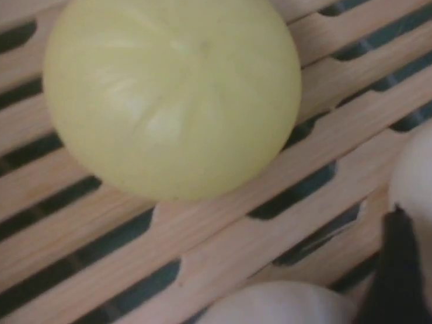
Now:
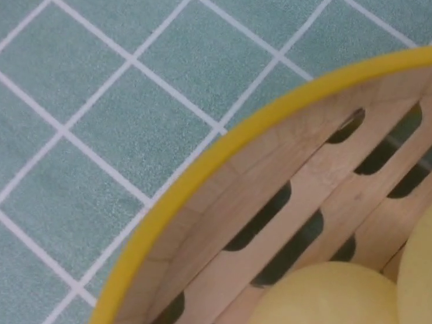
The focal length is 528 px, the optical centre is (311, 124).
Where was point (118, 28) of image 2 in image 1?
out of view
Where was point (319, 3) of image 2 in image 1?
out of view
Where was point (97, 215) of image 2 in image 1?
out of view
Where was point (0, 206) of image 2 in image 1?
out of view
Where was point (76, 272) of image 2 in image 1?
out of view
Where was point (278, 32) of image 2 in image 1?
out of view
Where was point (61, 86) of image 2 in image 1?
out of view
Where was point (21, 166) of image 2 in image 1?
out of view
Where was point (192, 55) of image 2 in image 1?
out of view
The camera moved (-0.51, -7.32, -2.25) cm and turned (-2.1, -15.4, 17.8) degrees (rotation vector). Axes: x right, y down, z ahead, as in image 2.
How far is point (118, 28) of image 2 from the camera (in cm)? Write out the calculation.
Match in image 1: out of view, so can't triangulate
Depth by eye ≈ 25.6 cm
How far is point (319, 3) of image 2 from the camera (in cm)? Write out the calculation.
Match in image 1: out of view, so can't triangulate
Depth by eye ≈ 25.6 cm
